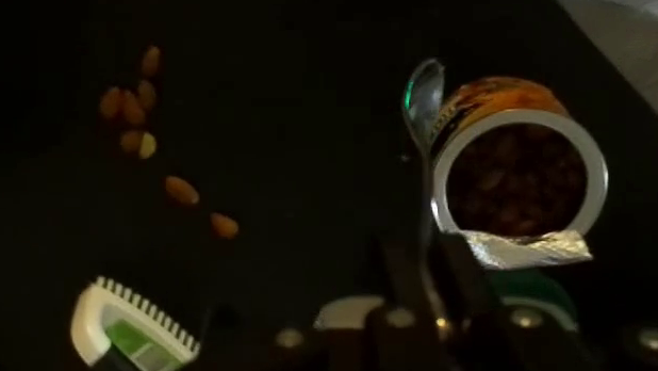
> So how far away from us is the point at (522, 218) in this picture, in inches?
16.5 in.
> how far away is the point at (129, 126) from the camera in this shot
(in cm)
45.4 cm.
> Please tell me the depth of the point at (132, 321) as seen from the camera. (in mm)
474 mm.
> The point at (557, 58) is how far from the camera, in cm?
43.2 cm.
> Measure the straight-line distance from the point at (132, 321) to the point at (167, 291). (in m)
0.031 m.
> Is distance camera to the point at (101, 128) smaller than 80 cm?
Yes.
